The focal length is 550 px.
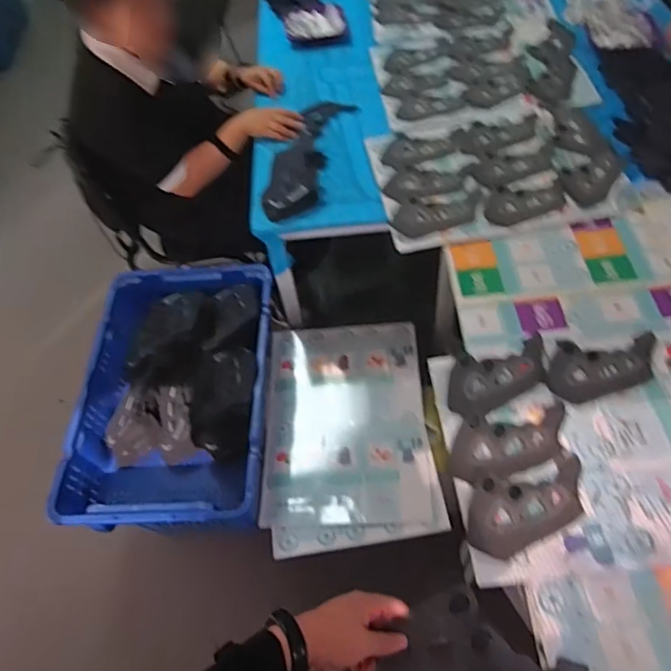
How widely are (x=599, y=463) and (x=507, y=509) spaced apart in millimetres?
181

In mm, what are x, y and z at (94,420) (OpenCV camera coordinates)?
(-589, 208, 1348)

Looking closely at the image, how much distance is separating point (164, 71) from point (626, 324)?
1277mm

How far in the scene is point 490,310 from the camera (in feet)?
3.565

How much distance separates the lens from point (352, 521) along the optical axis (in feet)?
4.275

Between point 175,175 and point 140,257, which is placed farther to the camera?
point 140,257

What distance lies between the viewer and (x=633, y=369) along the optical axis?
991 millimetres

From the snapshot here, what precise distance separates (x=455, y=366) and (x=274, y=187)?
2.034ft

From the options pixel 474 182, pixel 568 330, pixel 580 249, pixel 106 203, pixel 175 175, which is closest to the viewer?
pixel 568 330

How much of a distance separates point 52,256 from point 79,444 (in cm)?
119.5

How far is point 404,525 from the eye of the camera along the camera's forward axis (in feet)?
4.127

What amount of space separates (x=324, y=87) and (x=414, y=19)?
1.515ft

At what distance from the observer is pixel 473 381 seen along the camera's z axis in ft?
3.246

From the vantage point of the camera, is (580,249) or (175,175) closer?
(580,249)

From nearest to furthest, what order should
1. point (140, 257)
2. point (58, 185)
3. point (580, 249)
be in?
point (580, 249) → point (140, 257) → point (58, 185)

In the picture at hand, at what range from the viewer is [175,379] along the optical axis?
4.705ft

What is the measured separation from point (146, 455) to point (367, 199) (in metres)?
0.817

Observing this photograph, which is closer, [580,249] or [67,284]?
[580,249]

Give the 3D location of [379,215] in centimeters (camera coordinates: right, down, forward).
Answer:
(9.9, -27.1, 124.8)

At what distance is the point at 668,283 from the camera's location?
1090 millimetres

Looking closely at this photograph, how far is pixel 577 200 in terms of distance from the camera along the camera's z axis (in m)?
1.220

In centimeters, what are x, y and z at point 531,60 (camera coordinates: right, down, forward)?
(54.8, -76.6, 153.5)

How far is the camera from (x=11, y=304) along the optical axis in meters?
2.186
